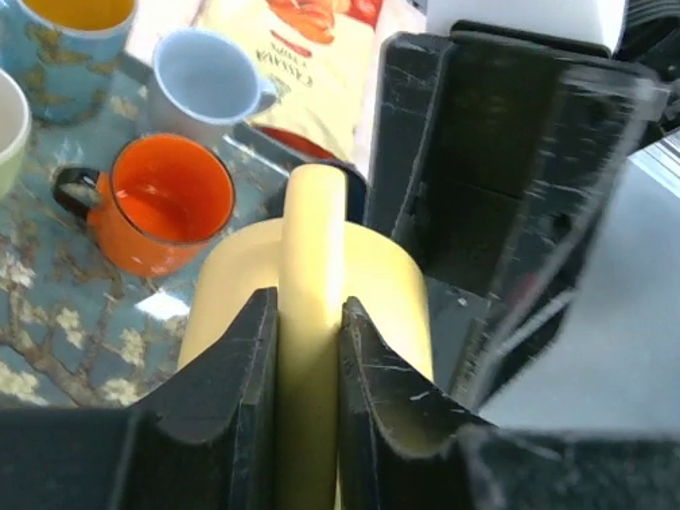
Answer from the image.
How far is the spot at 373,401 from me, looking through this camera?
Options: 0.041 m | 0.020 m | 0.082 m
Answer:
0.082 m
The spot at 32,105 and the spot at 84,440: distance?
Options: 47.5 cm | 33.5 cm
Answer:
47.5 cm
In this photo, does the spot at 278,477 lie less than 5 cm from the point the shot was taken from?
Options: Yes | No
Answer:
No
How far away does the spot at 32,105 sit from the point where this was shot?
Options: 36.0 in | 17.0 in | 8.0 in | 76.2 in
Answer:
17.0 in
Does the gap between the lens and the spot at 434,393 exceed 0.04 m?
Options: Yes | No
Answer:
Yes
